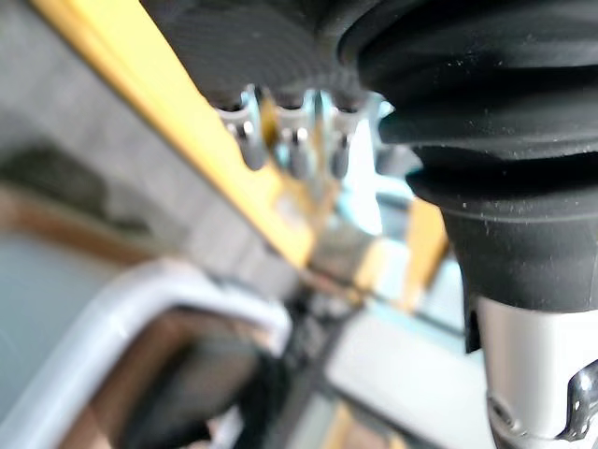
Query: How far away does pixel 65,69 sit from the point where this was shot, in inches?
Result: 19.1
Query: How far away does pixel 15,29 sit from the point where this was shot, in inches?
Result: 16.2
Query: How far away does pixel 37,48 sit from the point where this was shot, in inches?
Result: 17.4
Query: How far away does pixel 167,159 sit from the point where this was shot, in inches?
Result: 28.1
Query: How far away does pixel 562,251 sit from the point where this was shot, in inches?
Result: 2.6
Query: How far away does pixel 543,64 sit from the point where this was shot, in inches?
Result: 1.8
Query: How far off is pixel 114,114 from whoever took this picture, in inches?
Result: 22.8
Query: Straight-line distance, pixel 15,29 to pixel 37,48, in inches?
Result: 1.4
